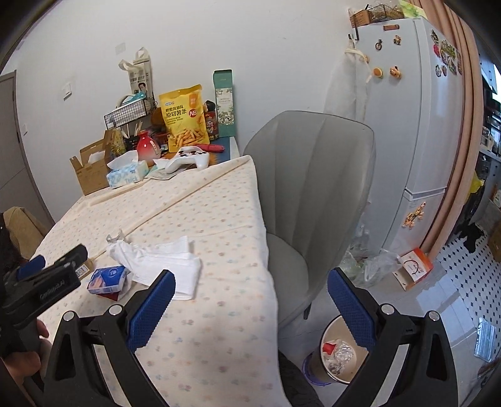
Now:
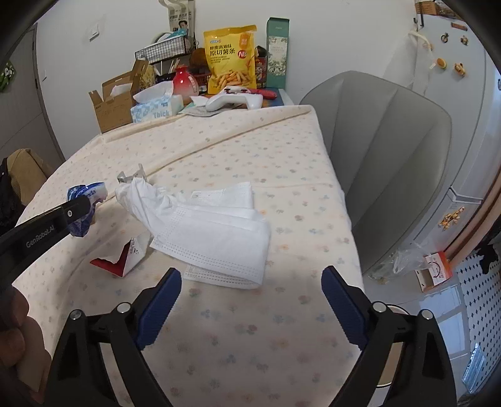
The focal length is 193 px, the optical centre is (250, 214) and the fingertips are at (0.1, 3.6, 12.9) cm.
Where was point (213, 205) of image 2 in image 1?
[166, 252]
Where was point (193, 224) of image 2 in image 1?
[155, 265]
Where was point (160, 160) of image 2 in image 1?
[133, 223]
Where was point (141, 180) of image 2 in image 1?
[122, 242]
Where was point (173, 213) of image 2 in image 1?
[144, 260]
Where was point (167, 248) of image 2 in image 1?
[142, 280]
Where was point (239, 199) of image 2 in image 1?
[181, 247]
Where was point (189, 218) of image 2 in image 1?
[152, 261]
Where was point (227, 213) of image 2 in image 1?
[174, 257]
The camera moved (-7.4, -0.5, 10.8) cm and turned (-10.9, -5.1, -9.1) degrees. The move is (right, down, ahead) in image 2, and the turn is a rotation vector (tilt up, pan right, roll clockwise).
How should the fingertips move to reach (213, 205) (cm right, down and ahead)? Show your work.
Match in image 1: (166, 252)
Lens distortion: too large to triangulate
Depth by eye ≈ 19.5 cm
Right of the camera = (x - centre x) * depth / focal length = (213 - 250) * 19.5 / 193 = -3.7 cm
Down from the camera = (y - centre y) * depth / focal length = (205 - 214) * 19.5 / 193 = -0.9 cm
Offset = (right, down, depth) - fingertips = (-3.7, -0.9, 19.5) - (0.1, 3.6, 12.9) = (-3.8, -4.5, 6.6) cm
Between the fingers? no
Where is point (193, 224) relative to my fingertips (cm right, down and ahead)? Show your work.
Match in image 1: (155, 265)
Lens distortion: too large to triangulate
Depth by eye ≈ 16.7 cm
Right of the camera ≈ -5.1 cm
Down from the camera ≈ 0.9 cm
Offset = (right, down, depth) - fingertips = (-5.1, 0.9, 16.7) - (0.1, 3.6, 12.9) = (-5.2, -2.7, 3.8) cm
Between the fingers? no
